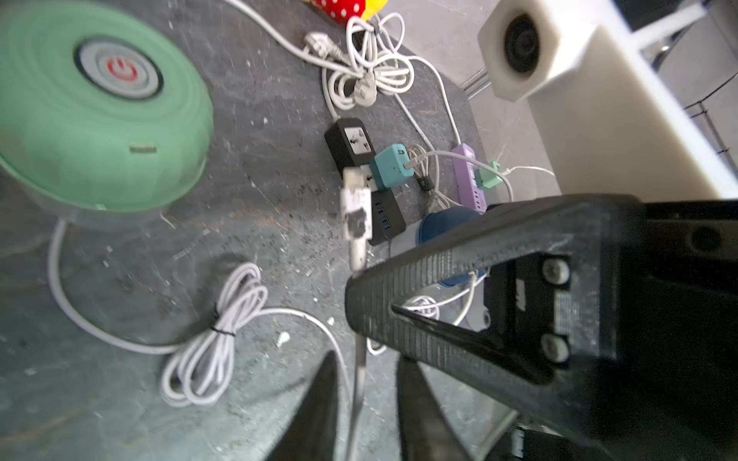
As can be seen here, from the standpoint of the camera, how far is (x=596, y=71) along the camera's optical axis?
0.08 metres

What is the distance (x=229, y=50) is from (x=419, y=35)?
1.625 feet

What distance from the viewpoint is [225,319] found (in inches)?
7.43

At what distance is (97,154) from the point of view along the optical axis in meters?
0.11

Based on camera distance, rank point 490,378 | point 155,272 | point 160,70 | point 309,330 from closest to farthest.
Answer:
point 490,378, point 160,70, point 155,272, point 309,330

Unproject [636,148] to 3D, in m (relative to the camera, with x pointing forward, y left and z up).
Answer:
(0.077, -0.081, 0.020)

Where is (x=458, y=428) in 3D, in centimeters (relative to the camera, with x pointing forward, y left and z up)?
(34.5, -12.1, -26.1)

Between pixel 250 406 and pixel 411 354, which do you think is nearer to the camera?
pixel 411 354

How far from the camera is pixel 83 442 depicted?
0.15 meters

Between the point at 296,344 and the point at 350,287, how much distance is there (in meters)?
0.19

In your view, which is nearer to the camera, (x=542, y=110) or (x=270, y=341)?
(x=542, y=110)

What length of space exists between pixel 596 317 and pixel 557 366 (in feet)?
0.05

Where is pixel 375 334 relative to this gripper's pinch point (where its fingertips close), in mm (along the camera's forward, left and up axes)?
(-14, -2, 17)

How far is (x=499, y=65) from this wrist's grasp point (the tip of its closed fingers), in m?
0.12

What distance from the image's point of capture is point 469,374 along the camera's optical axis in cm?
7.6

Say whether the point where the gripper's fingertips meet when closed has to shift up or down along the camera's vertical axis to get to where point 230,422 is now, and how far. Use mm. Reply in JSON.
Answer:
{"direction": "down", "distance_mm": 91}

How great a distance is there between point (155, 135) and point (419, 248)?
12.7cm

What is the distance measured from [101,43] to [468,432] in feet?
1.62

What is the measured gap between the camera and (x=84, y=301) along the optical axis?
0.538 ft

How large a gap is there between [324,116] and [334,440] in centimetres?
34.1

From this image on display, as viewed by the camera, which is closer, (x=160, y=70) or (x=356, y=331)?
(x=356, y=331)

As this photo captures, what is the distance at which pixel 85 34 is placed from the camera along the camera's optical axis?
11.0 cm

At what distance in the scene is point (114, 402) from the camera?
16.0cm

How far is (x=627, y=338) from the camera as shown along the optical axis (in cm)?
6.9

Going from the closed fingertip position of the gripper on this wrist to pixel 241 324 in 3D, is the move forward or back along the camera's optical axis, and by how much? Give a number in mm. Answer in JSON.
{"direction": "forward", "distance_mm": 113}

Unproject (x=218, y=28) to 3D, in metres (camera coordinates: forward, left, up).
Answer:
(0.286, 0.166, 0.199)

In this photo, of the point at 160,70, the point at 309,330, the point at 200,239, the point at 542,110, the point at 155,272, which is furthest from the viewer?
the point at 309,330
